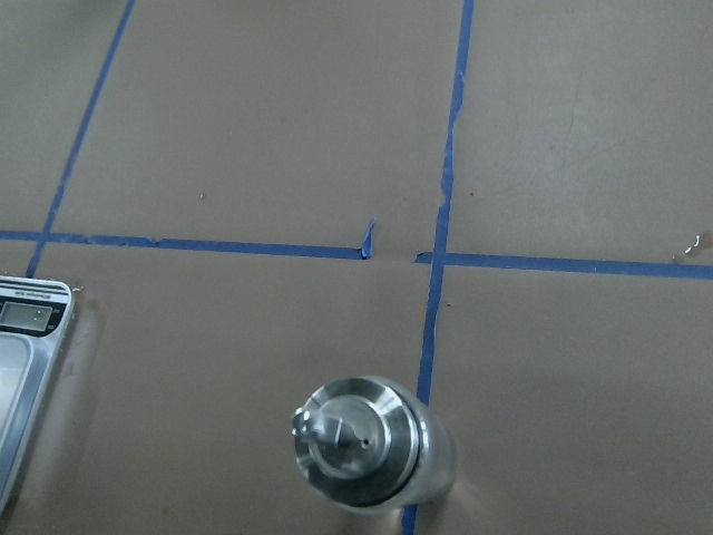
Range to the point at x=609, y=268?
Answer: around 14.7 in
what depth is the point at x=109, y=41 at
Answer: around 23.4 in
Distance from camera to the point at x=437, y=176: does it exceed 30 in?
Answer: no
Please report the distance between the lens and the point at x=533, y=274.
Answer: around 15.2 in
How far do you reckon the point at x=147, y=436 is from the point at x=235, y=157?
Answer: around 10.1 in
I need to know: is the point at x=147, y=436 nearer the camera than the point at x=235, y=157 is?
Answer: yes
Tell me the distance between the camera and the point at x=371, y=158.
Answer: around 17.9 in
